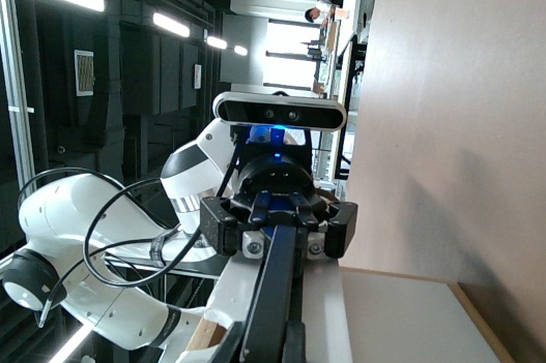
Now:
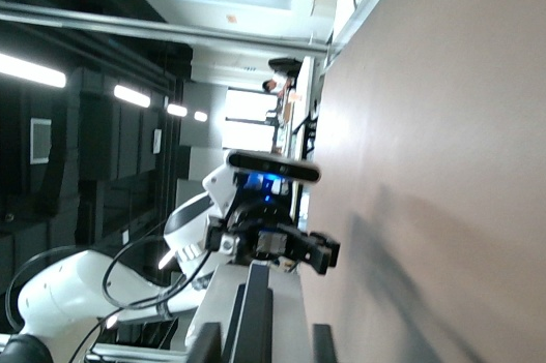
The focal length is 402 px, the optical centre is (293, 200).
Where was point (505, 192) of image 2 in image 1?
out of view
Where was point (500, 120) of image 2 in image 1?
out of view
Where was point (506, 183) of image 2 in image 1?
out of view
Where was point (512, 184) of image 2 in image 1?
out of view
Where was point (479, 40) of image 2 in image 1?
out of view
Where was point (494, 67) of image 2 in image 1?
out of view
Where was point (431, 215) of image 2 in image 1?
out of view
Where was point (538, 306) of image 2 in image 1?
out of view
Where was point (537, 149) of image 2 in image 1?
out of view
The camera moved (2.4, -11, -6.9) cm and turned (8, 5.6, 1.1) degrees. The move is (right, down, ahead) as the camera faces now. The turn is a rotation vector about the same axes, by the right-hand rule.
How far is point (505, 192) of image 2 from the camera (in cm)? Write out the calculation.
Same point in image 1: out of view, so can't triangulate
Estimated depth ≈ 24.8 cm
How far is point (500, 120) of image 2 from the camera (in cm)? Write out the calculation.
Same point in image 1: out of view, so can't triangulate
Estimated depth ≈ 26.1 cm
